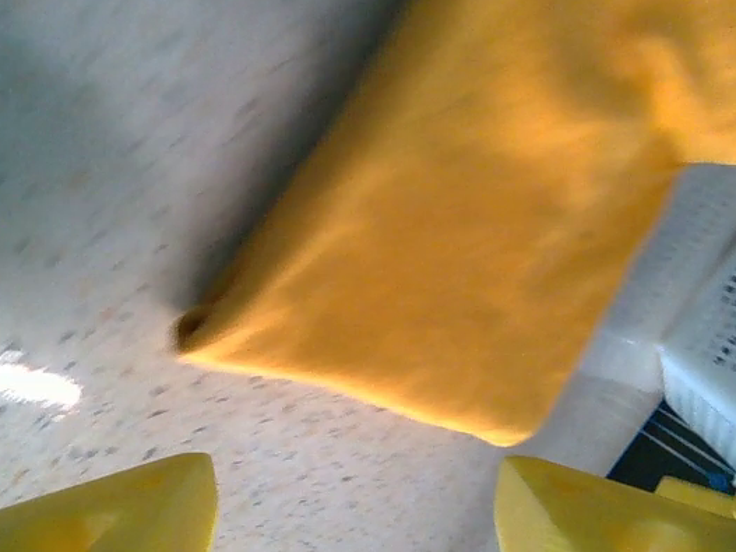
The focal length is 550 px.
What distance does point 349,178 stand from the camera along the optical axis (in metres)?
0.125

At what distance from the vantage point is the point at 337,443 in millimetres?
211

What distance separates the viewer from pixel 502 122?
0.509 ft

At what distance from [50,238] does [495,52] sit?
112 mm

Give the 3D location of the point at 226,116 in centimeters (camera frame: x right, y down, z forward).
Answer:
(-3.0, -3.4, 11.6)

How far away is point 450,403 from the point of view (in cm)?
19.9

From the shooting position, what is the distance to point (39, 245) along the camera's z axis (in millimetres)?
103

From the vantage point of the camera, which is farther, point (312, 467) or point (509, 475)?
point (312, 467)

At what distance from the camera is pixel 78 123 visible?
3.85 inches

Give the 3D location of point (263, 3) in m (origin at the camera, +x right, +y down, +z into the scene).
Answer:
(-0.021, -0.056, 0.111)

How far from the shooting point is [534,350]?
23.6cm

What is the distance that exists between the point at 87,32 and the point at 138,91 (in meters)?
0.013

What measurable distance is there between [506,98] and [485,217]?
0.124 ft

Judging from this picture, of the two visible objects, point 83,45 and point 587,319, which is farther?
point 587,319

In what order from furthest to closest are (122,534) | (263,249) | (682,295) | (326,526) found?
(682,295), (326,526), (263,249), (122,534)

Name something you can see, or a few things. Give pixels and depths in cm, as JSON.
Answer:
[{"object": "shirt", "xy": [502, 200], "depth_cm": 17.5}]

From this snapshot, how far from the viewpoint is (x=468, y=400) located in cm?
20.8

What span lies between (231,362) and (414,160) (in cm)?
6.7
